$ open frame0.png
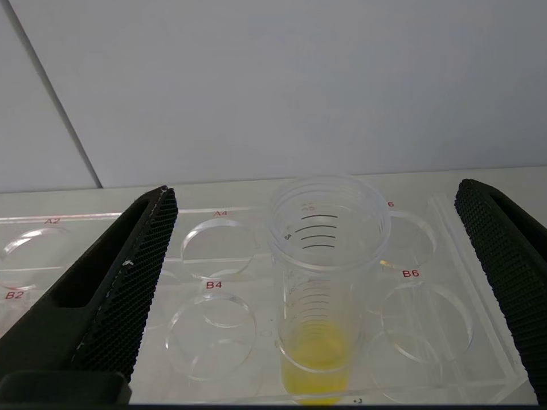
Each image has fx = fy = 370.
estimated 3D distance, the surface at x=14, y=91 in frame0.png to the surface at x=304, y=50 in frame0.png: 17.4 cm
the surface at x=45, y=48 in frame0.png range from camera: 20.8 cm
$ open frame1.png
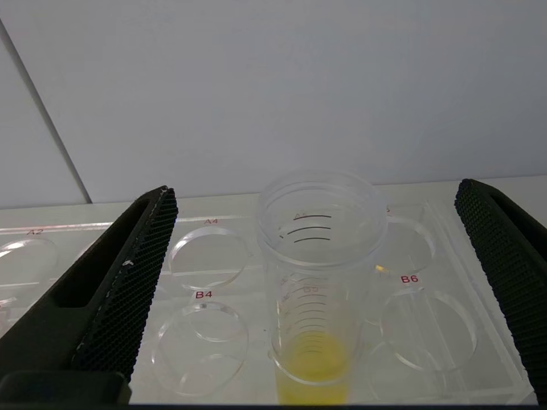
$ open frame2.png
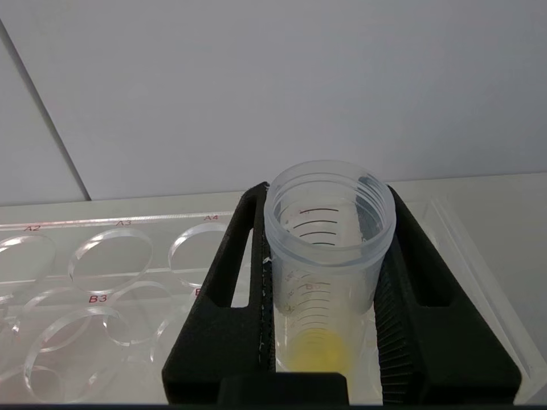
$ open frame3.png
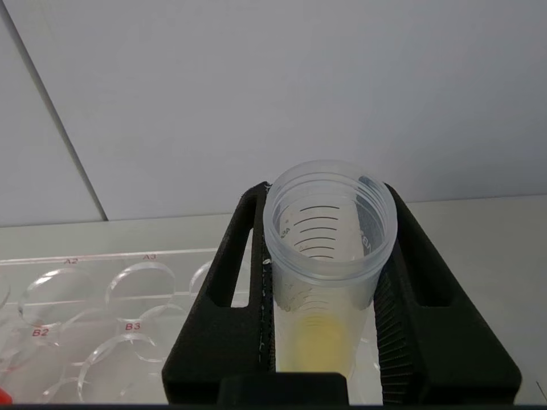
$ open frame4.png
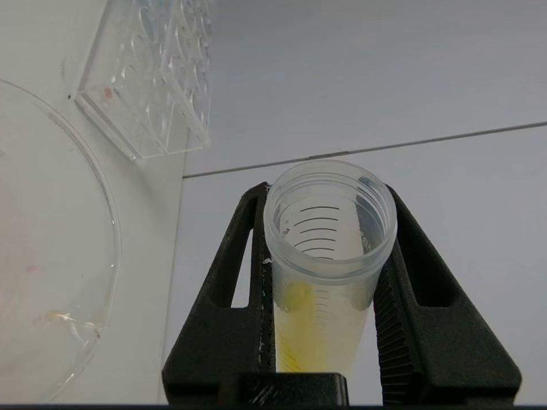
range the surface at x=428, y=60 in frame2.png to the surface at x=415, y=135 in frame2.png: 5.3 cm
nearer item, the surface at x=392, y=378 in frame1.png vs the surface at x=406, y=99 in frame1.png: the surface at x=392, y=378 in frame1.png
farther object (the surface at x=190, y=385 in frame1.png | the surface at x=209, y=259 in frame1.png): the surface at x=209, y=259 in frame1.png
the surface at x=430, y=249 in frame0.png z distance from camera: 23.0 cm
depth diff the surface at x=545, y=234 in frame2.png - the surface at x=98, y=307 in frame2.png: 3.5 cm
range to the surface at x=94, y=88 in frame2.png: 21.8 cm
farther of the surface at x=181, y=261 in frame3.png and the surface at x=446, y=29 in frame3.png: the surface at x=181, y=261 in frame3.png
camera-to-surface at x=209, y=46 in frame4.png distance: 53.4 cm
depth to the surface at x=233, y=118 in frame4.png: 45.8 cm
